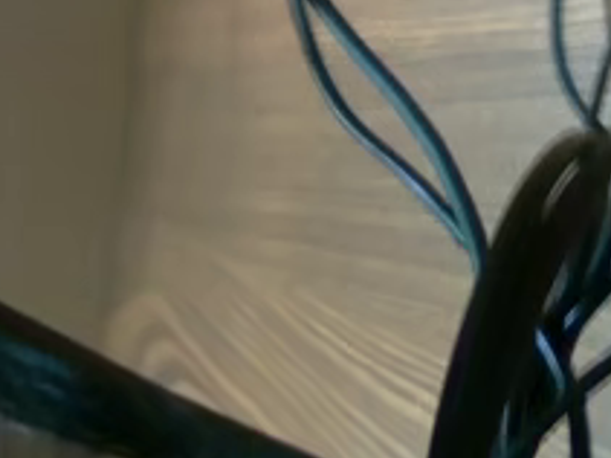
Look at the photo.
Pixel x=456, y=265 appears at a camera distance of 0.350 meters.
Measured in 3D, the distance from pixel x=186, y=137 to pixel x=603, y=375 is 0.449 meters.
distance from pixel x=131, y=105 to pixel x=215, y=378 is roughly 0.327 meters
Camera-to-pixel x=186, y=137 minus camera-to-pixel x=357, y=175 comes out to 0.243 meters.
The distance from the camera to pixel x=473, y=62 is 0.352 meters.
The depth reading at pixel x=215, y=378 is 0.580 meters.
